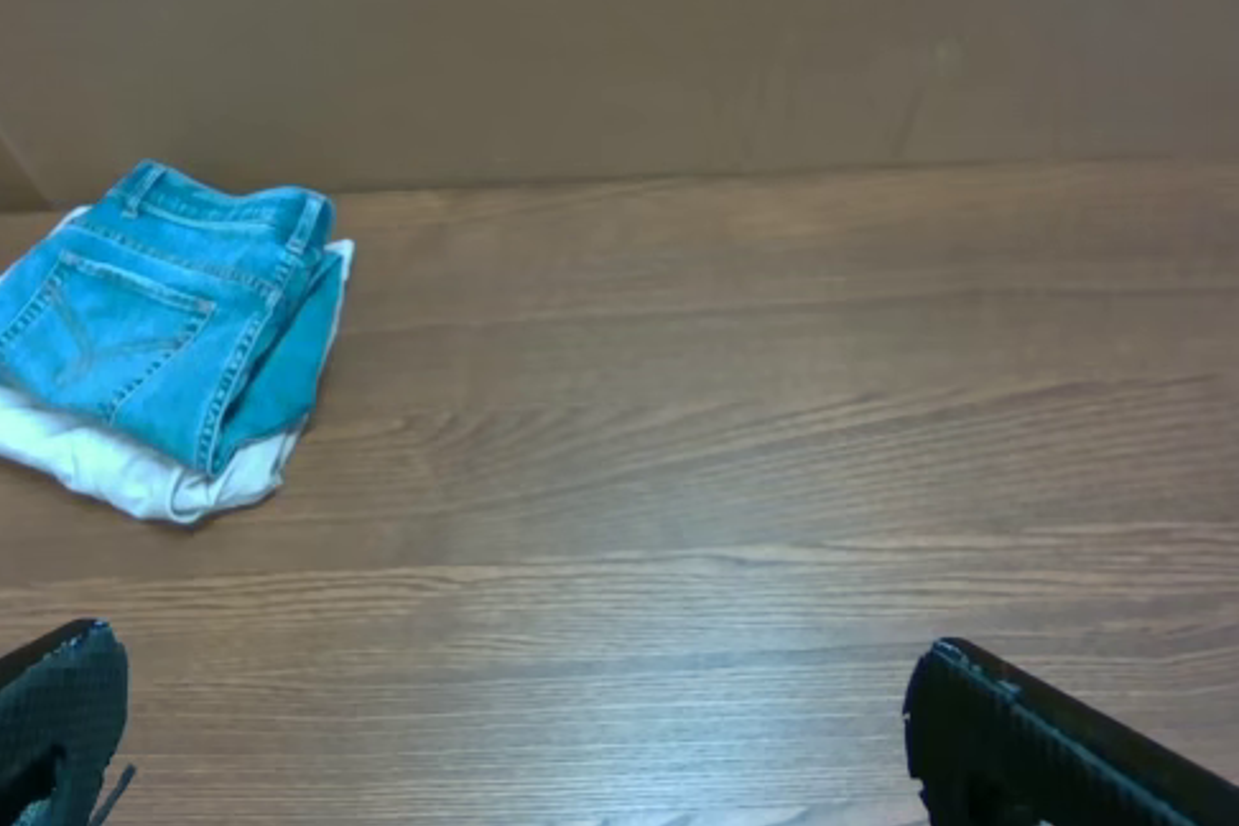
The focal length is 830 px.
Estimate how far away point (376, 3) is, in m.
0.630
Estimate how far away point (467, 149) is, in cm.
74.9
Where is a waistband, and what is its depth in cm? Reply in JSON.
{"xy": [284, 210], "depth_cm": 63.4}
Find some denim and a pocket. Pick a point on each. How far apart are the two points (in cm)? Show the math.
Denim: pixel (154, 322), depth ~ 60.5 cm
Pocket: pixel (103, 325), depth ~ 60.5 cm
Difference across the image ~ 3.8 cm
Depth difference = 60.5 - 60.5 = 0.0 cm
Straight-line distance = sqrt(difference across the image**2 + depth difference**2) = sqrt(3.8**2 + 0.0**2) = 3.8 cm
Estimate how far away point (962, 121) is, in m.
0.745
